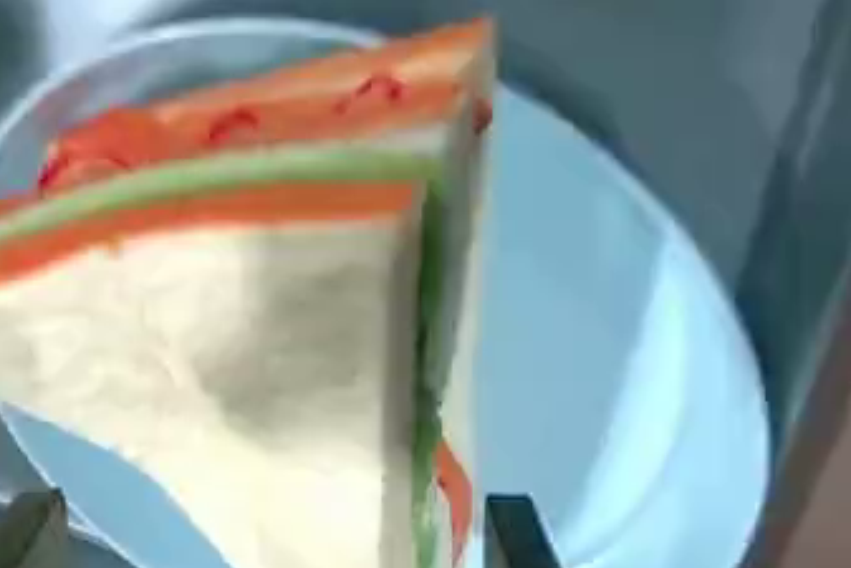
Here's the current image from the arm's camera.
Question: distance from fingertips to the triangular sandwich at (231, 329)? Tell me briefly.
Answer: The triangular sandwich at (231, 329) sits 34 millimetres from the gripper's fingertips.

